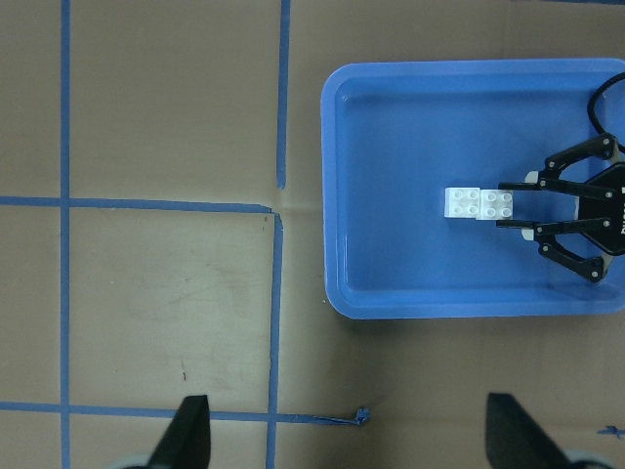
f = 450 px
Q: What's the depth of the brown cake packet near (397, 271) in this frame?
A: Brown cake packet not found
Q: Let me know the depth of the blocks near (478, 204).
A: 18.9 inches
